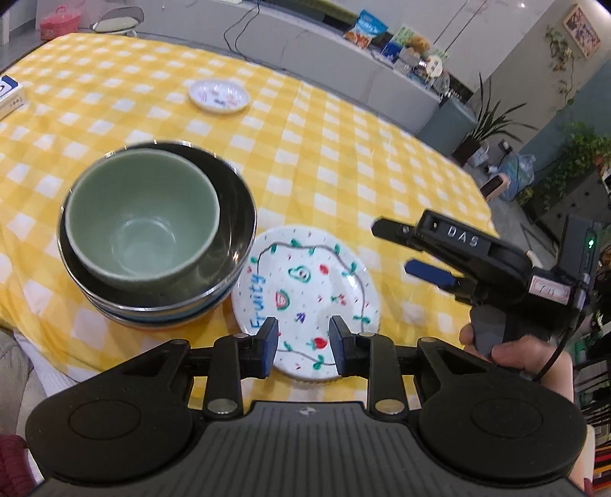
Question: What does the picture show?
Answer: A black gripper is in front of a table with a yellow checked cloth, a stack of bowls and a fruit-patterned plate, while a hand holds another black device at the right.

Question: Depth to the pale green ceramic bowl near 141,217, please. Give it in cm.
Answer: 17.4

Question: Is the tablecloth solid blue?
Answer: No, it's yellow and white checked.

Question: camera distance: the surface at 409,77 less than the surface at 217,109? Write 1 for yes and 0 for no.
Answer: 0

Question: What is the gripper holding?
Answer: Nothing.

Question: need distance the surface at 279,174 to the pale green ceramic bowl near 141,217
Give it in cm.
Answer: 18.8

